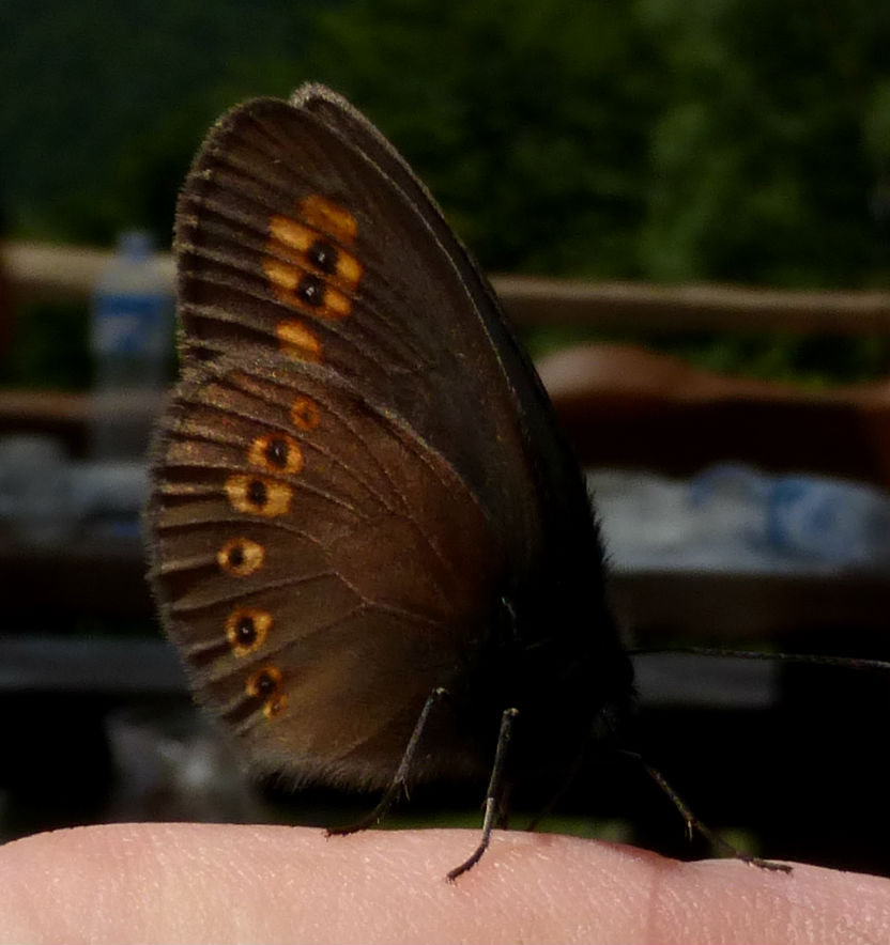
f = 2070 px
1. Figure out the length of the butterfly @ (366, 480). I need it in centimetres.
About 2.7 cm
